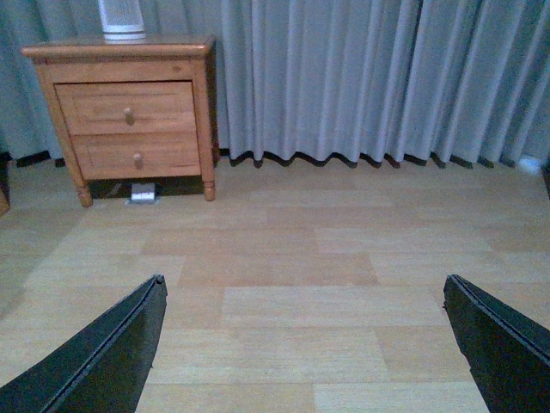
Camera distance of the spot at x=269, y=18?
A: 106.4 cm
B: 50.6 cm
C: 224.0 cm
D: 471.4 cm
A: 106.4 cm
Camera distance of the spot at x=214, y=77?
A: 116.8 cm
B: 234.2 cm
A: 116.8 cm
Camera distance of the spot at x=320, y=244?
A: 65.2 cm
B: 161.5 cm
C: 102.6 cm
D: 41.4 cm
C: 102.6 cm
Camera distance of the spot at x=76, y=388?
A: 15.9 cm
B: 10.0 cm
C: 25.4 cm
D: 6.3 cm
D: 6.3 cm
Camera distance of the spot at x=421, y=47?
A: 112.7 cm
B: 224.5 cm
A: 112.7 cm
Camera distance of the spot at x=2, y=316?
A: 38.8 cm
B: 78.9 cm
B: 78.9 cm
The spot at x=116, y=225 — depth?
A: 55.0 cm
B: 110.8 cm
B: 110.8 cm
